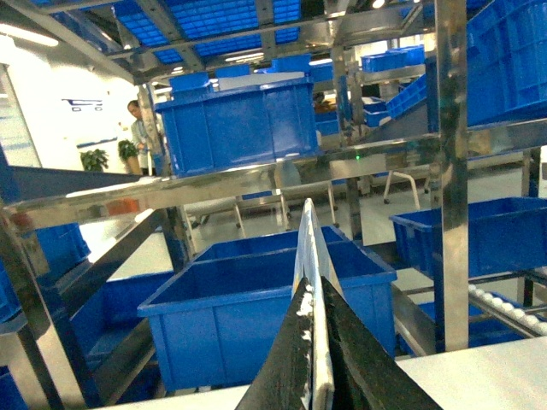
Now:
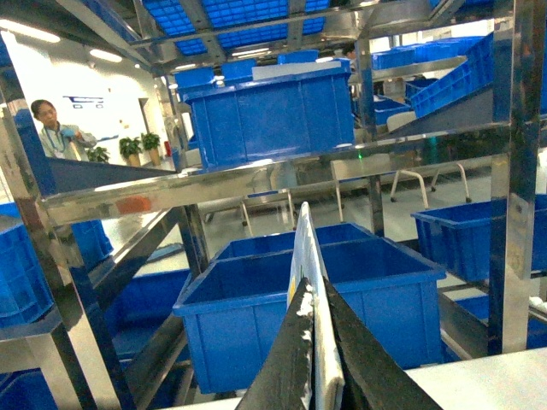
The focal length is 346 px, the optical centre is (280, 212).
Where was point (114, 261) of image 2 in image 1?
[89, 265]
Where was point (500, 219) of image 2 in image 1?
[438, 224]
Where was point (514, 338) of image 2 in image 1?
[455, 338]
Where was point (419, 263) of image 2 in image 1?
[375, 265]
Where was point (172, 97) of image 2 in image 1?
[153, 104]
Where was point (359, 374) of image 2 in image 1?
on the gripper
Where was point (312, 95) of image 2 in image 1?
[276, 104]
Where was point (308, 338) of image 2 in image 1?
on the gripper
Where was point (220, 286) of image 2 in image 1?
[195, 288]
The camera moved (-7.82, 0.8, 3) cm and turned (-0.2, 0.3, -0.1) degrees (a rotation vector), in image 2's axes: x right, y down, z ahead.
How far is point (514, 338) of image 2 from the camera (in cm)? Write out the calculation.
In image 1: (455, 338)
Lens distortion: small
Corrected for the turn = (455, 338) rotated by (0.2, -0.3, 0.1) degrees = (452, 337)
Shift in x = 452 - 514 = -62 px
Pixels from centre = 452 - 280 = 172 px
Depth = (focal length × move right - pixels from centre × move ahead) / shift = (346 × (-7.82) - 172 × 3) / (-62) = (-2705.72 - 516) / (-62) = -3221.72 / (-62) = 52.0 cm
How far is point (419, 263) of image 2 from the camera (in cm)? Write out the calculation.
In image 1: (375, 265)
Lens distortion: small
Corrected for the turn = (375, 265) rotated by (0.2, -0.3, 0.1) degrees = (373, 264)
Shift in x = 373 - 419 = -46 px
Pixels from centre = 373 - 280 = 93 px
Depth = (focal length × move right - pixels from centre × move ahead) / shift = (346 × (-7.82) - 93 × 3) / (-46) = (-2705.72 - 279) / (-46) = -2984.72 / (-46) = 64.9 cm
